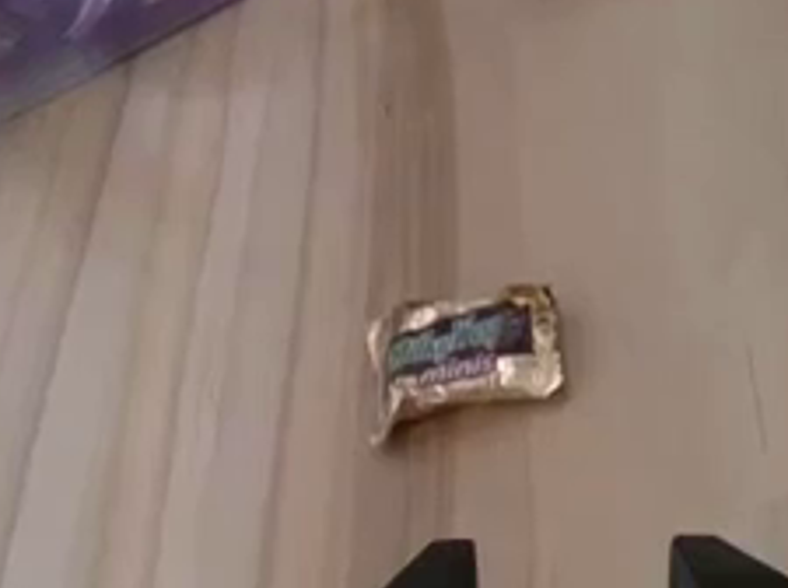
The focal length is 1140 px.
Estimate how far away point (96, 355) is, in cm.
35.0
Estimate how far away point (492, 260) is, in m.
0.287
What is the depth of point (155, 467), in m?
0.309
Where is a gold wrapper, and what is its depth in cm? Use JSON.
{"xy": [460, 351], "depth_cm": 26.0}
